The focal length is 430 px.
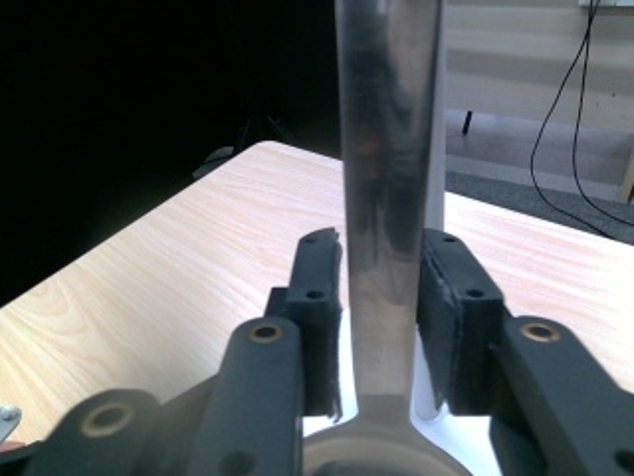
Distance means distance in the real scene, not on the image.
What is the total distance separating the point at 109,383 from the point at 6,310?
18.1 cm

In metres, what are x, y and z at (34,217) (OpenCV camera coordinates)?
(-0.625, -0.046, 0.982)

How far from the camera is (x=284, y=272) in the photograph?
16.84 inches

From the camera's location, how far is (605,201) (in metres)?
1.357

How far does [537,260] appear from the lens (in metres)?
0.382

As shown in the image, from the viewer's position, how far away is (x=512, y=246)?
400mm

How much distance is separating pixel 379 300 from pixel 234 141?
4.626 ft

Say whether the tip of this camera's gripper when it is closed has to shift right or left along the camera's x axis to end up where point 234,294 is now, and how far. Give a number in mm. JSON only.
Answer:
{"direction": "left", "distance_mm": 93}

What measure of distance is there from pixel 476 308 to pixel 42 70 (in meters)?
1.093

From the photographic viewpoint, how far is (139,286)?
0.451 meters

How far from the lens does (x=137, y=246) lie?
0.503 m

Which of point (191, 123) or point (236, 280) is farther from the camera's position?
point (191, 123)

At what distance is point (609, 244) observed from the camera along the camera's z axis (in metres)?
0.380

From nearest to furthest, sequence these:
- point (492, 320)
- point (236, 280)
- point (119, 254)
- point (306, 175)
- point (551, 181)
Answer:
point (492, 320)
point (236, 280)
point (119, 254)
point (306, 175)
point (551, 181)

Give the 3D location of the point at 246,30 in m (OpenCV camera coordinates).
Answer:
(-0.201, -0.596, 1.245)

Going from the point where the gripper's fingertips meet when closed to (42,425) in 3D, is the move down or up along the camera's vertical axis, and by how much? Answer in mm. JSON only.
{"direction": "down", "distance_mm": 141}

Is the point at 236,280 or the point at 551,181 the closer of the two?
the point at 236,280

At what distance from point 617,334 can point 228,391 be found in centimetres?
35.3

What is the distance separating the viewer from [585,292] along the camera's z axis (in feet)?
1.139

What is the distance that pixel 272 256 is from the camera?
45.0 cm

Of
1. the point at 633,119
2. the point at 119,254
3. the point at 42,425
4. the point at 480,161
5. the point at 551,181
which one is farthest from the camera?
the point at 480,161

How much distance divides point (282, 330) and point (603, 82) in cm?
138.2

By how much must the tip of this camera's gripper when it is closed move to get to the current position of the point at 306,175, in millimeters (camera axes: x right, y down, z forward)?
(-28, -86, 443)

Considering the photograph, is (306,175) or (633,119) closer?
(306,175)

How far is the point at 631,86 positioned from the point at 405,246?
136.3 cm

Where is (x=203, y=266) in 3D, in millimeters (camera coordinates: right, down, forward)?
(-118, 30, 457)

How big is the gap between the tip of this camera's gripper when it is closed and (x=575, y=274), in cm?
32.9
